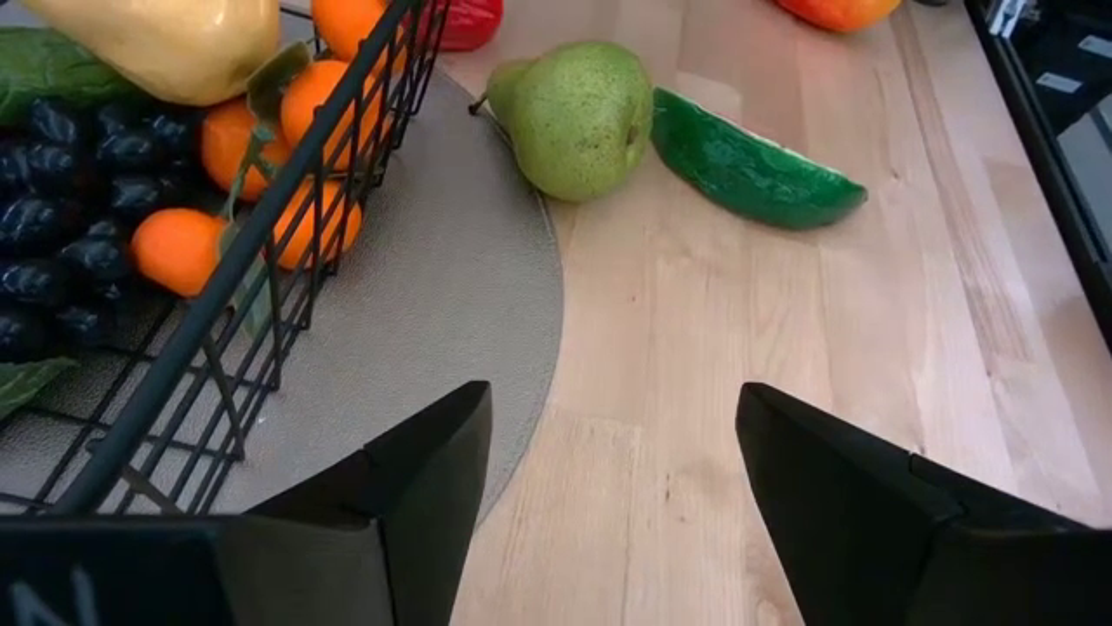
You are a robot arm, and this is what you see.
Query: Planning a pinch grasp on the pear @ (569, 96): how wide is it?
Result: Approx. 7.5 cm
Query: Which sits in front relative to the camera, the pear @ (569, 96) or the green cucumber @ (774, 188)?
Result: The pear
